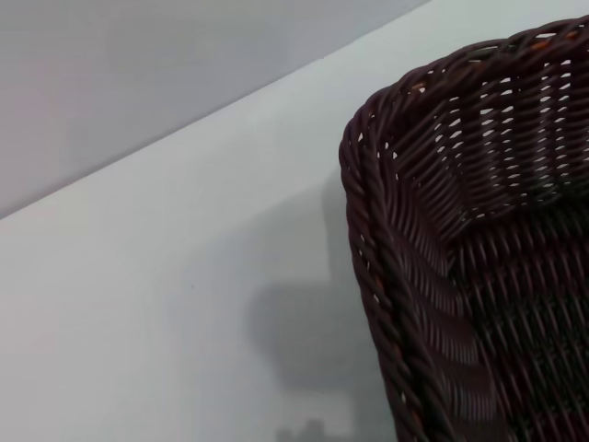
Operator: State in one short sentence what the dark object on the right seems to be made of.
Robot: It seems to be made of woven wicker or a wicker-like plastic.
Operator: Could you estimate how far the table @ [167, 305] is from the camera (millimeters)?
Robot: approx. 376 mm
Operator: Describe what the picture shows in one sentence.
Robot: A dark brown woven basket sits at the right on a plain white surface, with a pale grey-white area behind it and soft shadows to its left.
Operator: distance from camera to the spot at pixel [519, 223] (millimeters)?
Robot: approx. 356 mm
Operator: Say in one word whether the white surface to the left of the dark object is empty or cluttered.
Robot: Empty
